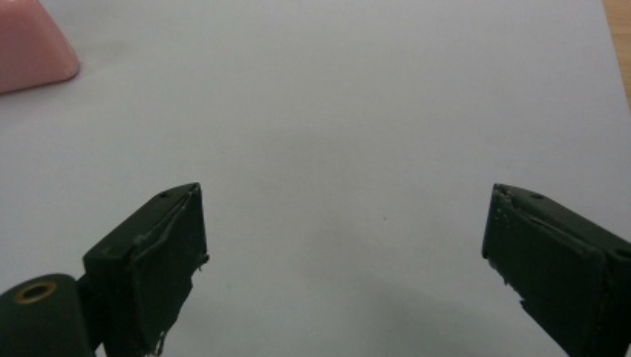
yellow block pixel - No yellow block in view
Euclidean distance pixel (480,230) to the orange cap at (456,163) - Orange cap not found
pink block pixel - (25,45)
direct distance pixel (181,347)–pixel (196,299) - 0.7 in
